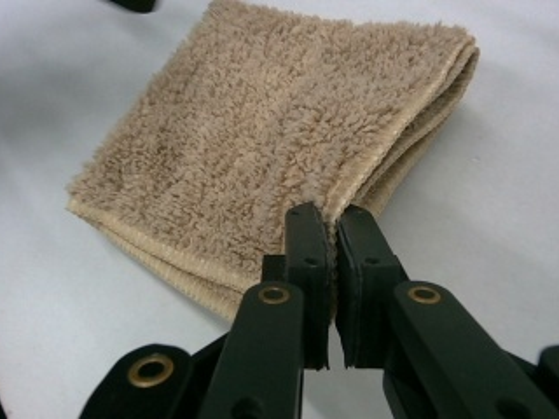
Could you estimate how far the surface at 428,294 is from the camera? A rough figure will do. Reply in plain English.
About 7cm from the camera.
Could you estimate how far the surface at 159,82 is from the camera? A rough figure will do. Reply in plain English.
About 19cm from the camera.
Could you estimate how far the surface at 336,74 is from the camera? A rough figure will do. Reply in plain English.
About 15cm from the camera.
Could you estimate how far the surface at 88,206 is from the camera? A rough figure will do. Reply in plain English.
About 17cm from the camera.
